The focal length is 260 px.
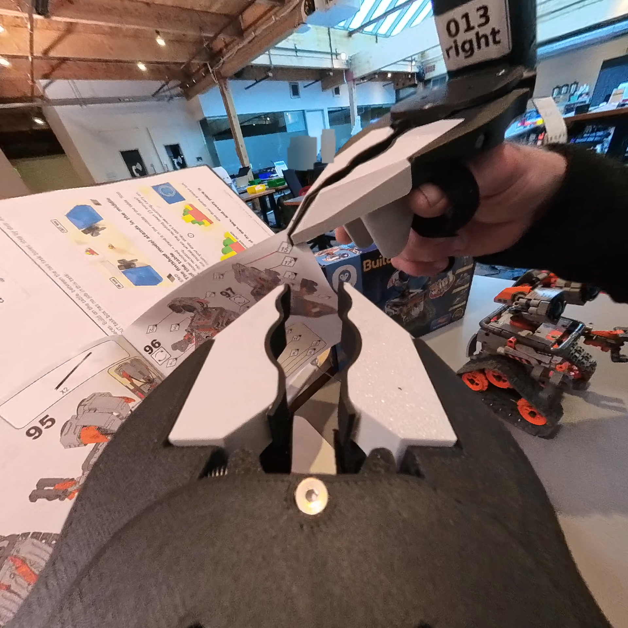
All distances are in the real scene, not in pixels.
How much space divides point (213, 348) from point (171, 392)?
1.9cm

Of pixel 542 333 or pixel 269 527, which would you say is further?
pixel 542 333

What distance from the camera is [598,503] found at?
279mm

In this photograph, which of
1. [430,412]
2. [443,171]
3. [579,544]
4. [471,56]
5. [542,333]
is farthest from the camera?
[542,333]

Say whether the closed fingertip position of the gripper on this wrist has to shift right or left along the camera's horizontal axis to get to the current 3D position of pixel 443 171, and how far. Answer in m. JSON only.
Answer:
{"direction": "right", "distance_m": 0.066}

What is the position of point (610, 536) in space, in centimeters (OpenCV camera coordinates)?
(28.9, 21.7, 25.7)

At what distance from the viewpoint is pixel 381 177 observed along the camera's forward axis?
0.405 feet

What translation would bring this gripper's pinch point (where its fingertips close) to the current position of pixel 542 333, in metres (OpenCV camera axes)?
(0.297, 0.040, 0.191)

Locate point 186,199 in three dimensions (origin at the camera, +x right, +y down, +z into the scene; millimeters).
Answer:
(-157, -142, 326)

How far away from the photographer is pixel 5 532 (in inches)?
5.04

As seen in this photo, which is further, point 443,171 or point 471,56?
point 471,56

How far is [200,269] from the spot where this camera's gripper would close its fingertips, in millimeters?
188

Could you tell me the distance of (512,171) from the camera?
6.04 inches

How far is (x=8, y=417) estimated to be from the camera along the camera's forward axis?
146mm

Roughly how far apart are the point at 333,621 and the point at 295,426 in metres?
0.403

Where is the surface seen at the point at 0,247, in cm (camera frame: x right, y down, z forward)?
(-24.8, -5.2, 20.8)

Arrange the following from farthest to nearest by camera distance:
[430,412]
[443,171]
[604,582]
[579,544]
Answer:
[579,544], [604,582], [443,171], [430,412]

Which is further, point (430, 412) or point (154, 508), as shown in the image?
point (430, 412)

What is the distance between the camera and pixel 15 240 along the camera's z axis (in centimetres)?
21.5

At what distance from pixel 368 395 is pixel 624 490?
1.377 ft

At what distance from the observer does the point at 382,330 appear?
0.098m

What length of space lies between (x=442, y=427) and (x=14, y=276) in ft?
0.991

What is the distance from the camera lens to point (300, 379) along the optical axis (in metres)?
0.259

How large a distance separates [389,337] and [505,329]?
356 millimetres

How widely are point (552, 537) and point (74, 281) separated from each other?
308 millimetres

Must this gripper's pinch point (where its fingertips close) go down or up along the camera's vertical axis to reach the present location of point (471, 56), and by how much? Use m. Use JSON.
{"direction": "up", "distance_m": 0.141}

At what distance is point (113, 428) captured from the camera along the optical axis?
0.532 ft
